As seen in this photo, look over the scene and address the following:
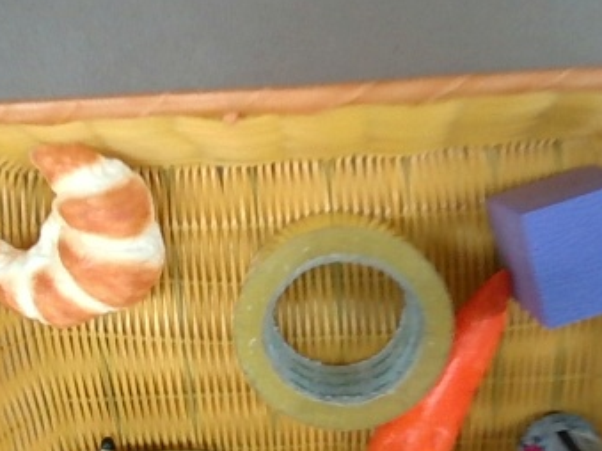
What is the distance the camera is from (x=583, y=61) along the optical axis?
378 millimetres

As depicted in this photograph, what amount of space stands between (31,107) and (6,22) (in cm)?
8.3

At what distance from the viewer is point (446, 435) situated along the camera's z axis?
1.231 ft

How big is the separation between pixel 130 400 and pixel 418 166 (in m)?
0.218

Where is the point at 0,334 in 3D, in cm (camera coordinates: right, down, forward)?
(-16.6, 6.0, 37.4)

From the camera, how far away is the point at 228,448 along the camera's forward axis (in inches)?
16.27

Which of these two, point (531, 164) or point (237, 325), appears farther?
point (531, 164)

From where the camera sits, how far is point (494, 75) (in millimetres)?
317

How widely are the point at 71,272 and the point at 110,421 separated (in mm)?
117

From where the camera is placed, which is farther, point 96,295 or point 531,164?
point 531,164

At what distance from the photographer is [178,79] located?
0.379m

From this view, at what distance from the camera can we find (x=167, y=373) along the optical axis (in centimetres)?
40.4

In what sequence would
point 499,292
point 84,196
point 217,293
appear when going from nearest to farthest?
point 84,196, point 499,292, point 217,293

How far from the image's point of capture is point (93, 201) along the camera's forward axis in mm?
336

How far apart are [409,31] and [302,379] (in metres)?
0.195

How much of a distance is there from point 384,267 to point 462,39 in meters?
0.132

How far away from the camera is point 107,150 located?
0.357 meters

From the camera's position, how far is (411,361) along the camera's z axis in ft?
1.172

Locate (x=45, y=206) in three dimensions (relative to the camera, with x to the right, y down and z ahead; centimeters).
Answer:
(-14.1, -1.0, 38.1)

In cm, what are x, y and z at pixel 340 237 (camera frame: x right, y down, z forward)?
(1.9, 0.6, 34.1)

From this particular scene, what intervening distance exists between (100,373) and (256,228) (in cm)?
12.9

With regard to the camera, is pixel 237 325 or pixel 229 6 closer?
pixel 237 325

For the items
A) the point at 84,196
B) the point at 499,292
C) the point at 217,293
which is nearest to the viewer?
the point at 84,196
